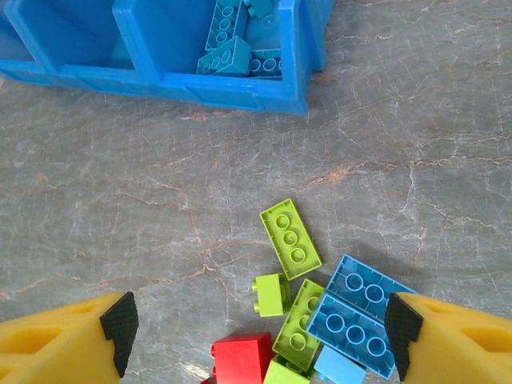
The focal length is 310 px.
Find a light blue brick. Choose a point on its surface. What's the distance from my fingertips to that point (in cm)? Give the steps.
Where the fingertips would meet: pixel (260, 307), depth ≈ 9.3 cm
Light blue brick: pixel (342, 327), depth ≈ 22.3 cm
Ahead = object depth − fingertip depth = 22.3 − 9.3 = 13.0 cm
Right of the fingertips ≈ 5.9 cm
Down from the fingertips ≈ 6.4 cm
Straight-line distance = √(ahead² + right² + down²) = √(13.0² + 5.9² + 6.4²) = 15.6 cm
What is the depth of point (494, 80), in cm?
25.5
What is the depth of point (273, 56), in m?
0.307
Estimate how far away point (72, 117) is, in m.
0.417
